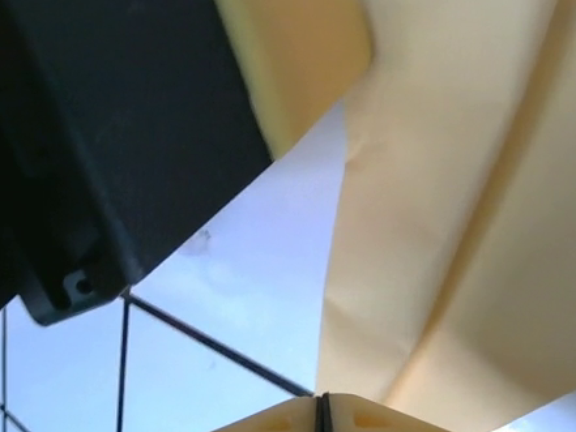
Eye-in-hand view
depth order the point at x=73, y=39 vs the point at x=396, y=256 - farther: The point at x=396, y=256
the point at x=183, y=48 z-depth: 8.8 cm
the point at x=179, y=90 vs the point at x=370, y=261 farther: The point at x=370, y=261
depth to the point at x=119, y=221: 8.7 cm
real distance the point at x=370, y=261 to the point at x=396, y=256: 0.7 cm
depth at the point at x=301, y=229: 13.8 cm
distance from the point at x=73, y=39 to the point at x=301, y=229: 7.4 cm
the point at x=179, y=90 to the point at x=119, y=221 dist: 2.4 cm
